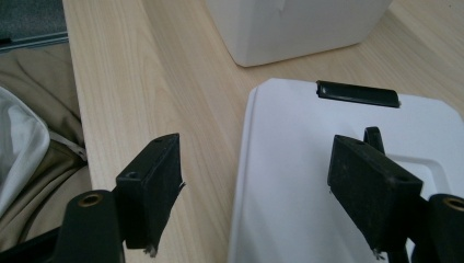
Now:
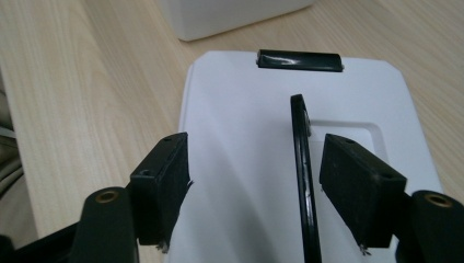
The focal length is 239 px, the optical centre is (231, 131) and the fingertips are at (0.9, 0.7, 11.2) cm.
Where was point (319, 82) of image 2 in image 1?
[376, 116]
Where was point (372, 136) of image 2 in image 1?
[433, 173]
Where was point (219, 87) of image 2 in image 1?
[282, 112]
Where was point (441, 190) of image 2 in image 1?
out of view
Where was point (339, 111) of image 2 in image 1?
[397, 145]
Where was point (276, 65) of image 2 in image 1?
[335, 96]
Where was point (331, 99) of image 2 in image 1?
[389, 133]
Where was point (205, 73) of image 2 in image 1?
[268, 99]
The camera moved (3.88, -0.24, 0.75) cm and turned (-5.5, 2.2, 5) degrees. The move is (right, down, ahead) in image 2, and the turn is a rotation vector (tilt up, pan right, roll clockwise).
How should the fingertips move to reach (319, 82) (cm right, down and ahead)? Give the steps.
Same point in image 1: (376, 116)
Lens distortion: small
Without the rotation = (376, 116) rotated by (5.5, -2.2, -5) degrees = (363, 81)
Disparity in x = 363 − 319 = 44 px
Pixels from centre = 363 − 231 = 132 px
Depth = (focal length × move right − pixels from centre × move ahead) / disparity = (239 × 3.88 − 132 × 0.75) / 44 = (927.32 − 99) / 44 = 828.32 / 44 = 18.8 cm
Right of the camera = (x − centre x) × depth / focal length = (319 − 231) × 18.8 / 239 = 6.9 cm
Down from the camera = (y − centre y) × depth / focal length = (82 − 131) × 18.8 / 239 = -3.9 cm
From the fingertips = (right, down, depth) − fingertips = (6.9, -3.9, 18.8) − (0.9, 0.7, 11.2) = (6.0, -4.6, 7.6) cm
Would the fingertips close on that exact spot? no
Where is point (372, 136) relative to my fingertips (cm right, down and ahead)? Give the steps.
Same point in image 1: (433, 173)
Lens distortion: small
Without the rotation = (433, 173) rotated by (5.5, -2.2, -5) degrees = (418, 132)
Disparity in x = 418 − 372 = 46 px
Pixels from centre = 418 − 231 = 187 px
Depth = (focal length × move right − pixels from centre × move ahead) / disparity = (239 × 3.88 − 187 × 0.75) / 46 = (927.32 − 140.25) / 46 = 787.07 / 46 = 17.1 cm
Right of the camera = (x − centre x) × depth / focal length = (372 − 231) × 17.1 / 239 = 10.1 cm
Down from the camera = (y − centre y) × depth / focal length = (136 − 131) × 17.1 / 239 = 0.4 cm
From the fingertips = (right, down, depth) − fingertips = (10.1, 0.4, 17.1) − (0.9, 0.7, 11.2) = (9.2, -0.3, 5.9) cm
Would the fingertips close on that exact spot? no
